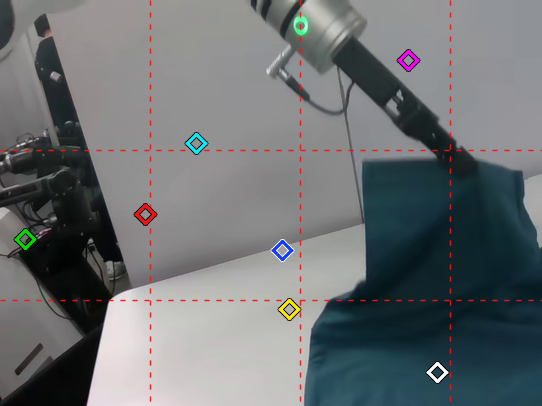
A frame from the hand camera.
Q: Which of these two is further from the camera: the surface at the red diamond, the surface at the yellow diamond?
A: the surface at the red diamond
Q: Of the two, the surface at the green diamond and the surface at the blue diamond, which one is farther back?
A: the surface at the green diamond
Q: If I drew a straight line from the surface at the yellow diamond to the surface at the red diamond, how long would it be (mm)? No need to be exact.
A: roughly 315 mm
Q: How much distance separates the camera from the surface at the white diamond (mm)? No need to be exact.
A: roughly 432 mm
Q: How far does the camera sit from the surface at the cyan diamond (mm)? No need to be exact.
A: roughly 804 mm
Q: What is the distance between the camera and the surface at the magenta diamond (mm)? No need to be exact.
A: roughly 841 mm
